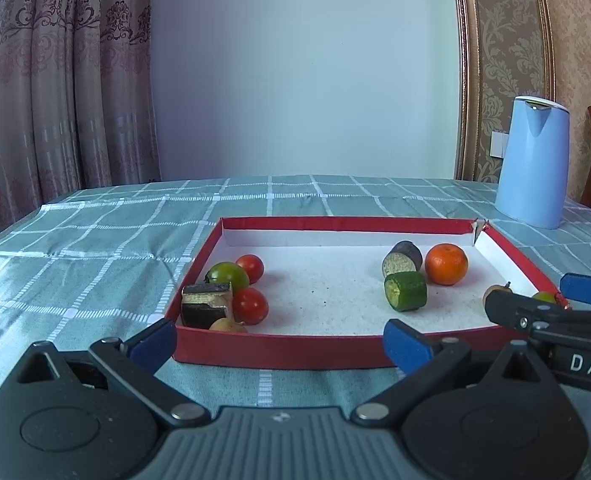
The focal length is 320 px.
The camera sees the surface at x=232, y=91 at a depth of 112.2 centimeters.
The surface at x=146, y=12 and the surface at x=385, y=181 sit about 124.0 centimeters from each other.
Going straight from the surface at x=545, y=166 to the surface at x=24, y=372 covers 65.1 centimeters.
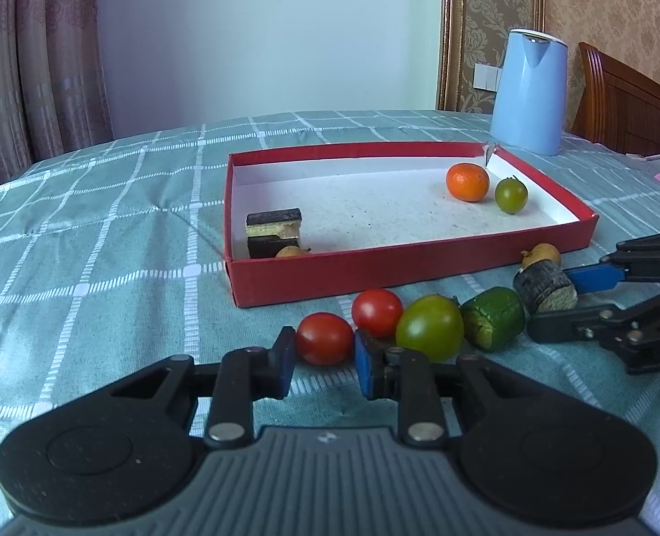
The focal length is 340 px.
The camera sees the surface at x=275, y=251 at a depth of 20.7 centimeters.
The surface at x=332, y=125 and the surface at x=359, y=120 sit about 7.1 centimeters from each other.
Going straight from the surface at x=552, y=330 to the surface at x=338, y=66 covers 112.0 centimeters.
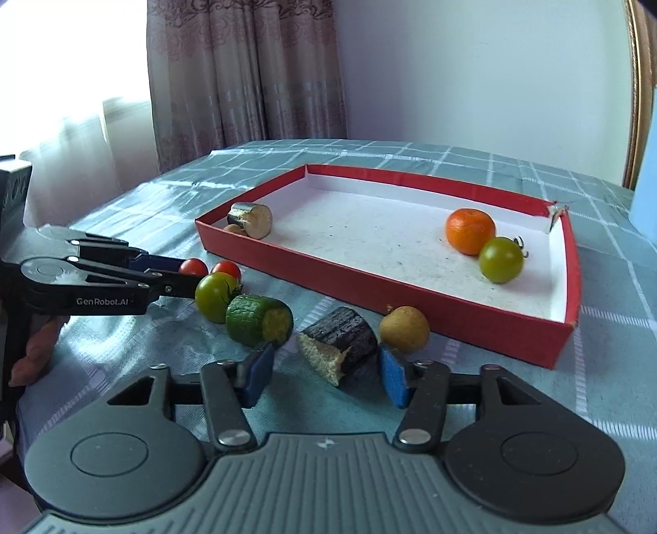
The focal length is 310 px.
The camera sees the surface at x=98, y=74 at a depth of 64.0 centimeters.
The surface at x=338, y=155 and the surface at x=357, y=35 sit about 97.2 centimeters from each other.
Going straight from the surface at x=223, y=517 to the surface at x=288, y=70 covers 136.9 centimeters.
